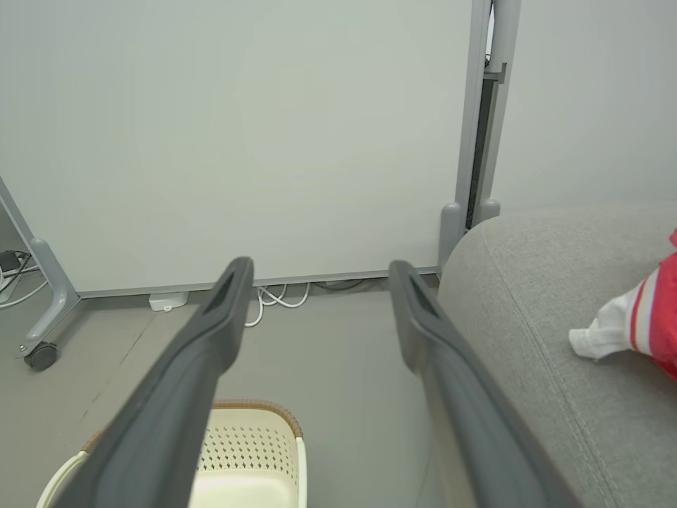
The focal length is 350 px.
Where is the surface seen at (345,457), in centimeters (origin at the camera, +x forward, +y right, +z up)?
(55.6, 1.1, -33.0)

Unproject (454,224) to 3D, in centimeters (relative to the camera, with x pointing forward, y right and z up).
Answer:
(77.1, 25.6, 6.5)

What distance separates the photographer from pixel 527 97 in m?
0.628

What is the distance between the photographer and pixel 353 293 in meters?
0.898

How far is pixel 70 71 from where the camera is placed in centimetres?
58.4

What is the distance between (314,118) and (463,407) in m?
0.646

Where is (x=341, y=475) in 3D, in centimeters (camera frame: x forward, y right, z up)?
(53.3, 0.5, -34.5)

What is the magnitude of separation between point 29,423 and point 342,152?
821 mm

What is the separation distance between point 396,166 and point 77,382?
82.2 centimetres

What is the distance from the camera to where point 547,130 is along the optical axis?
0.661 m

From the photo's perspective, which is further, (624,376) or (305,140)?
(305,140)

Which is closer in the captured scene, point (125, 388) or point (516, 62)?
point (516, 62)

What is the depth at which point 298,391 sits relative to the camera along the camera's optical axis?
66.5 cm

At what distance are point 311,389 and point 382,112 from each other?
54.4 centimetres

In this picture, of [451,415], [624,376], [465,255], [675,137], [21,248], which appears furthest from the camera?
[21,248]

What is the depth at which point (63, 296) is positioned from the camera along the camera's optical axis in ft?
2.733

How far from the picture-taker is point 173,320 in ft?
2.818

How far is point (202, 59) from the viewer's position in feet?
1.911

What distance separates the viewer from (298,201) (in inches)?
28.92

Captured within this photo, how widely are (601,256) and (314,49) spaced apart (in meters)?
0.522

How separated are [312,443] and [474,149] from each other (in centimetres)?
62.2

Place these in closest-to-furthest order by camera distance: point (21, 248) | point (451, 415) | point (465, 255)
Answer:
point (451, 415) < point (465, 255) < point (21, 248)

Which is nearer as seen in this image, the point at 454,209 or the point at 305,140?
the point at 305,140
